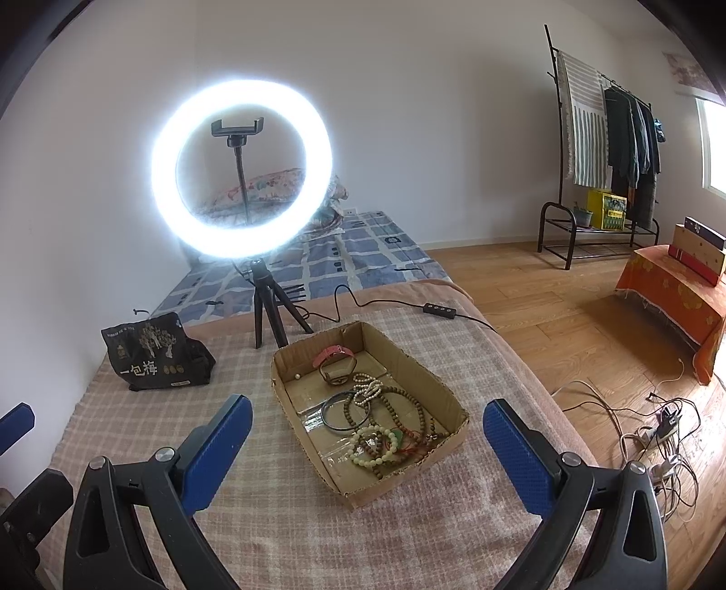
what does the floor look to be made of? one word Wood
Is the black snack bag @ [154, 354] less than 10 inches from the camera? nope
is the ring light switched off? No, it's on.
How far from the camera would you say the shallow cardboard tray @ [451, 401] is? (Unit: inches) approximately 12.3 inches
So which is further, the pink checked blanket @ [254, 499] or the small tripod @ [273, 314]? the small tripod
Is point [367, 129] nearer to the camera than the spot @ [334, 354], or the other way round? the spot @ [334, 354]
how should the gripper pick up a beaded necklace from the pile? Pinch it gently and lift slowly so it doesn't snag on the other pieces or snap its string.
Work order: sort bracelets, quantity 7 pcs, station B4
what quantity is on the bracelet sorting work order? 7 pcs
